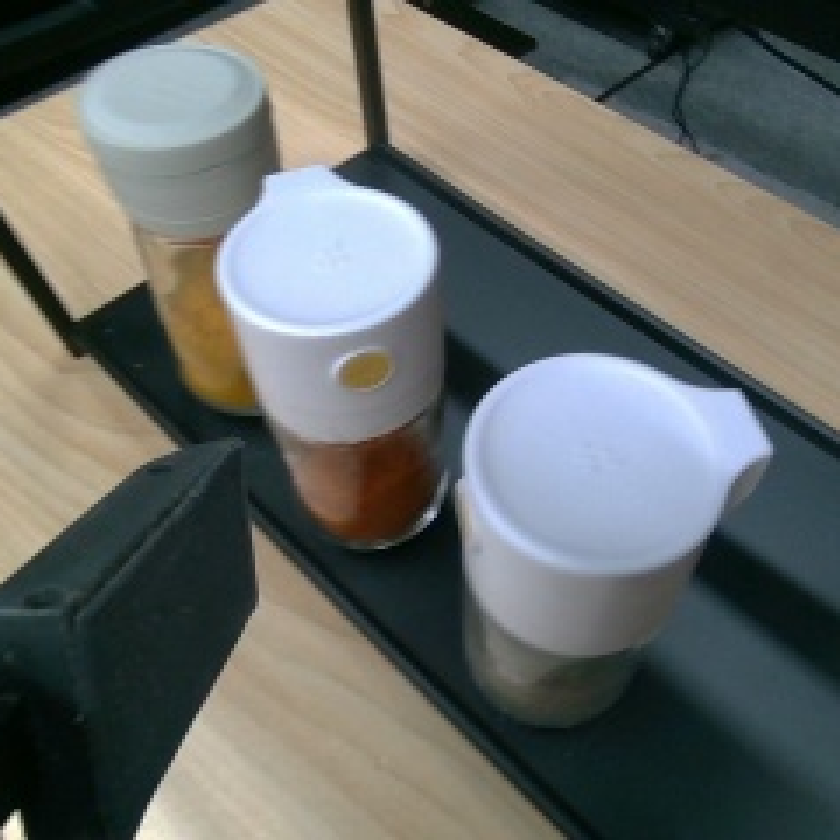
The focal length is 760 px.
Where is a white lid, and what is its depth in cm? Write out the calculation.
Pixel: (330, 253)
Edges: (330, 173), (330, 439)
Apparent size = 439 - 173 = 266 px
Real size ≈ 7.8 cm
Depth = focal length × real size / apparent size = 760 × 7.8 / 266 = 22.3 cm
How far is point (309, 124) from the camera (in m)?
0.476
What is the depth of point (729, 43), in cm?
170.8
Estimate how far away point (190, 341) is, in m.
0.291
